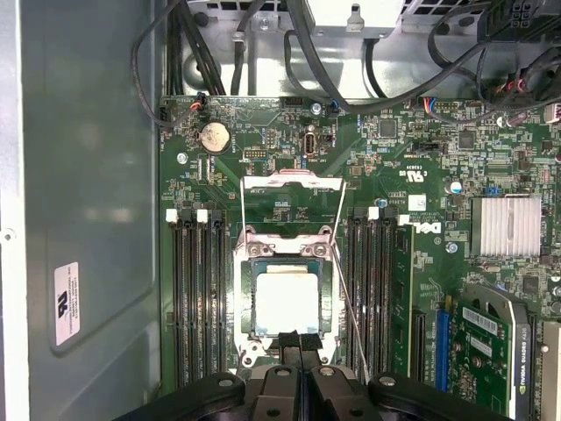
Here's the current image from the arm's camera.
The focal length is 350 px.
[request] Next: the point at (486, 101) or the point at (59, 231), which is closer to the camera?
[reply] the point at (59, 231)
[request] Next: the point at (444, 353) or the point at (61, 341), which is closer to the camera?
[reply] the point at (61, 341)
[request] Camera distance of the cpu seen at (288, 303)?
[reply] approximately 24.7 cm
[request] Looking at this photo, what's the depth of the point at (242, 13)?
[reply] approximately 25.5 cm
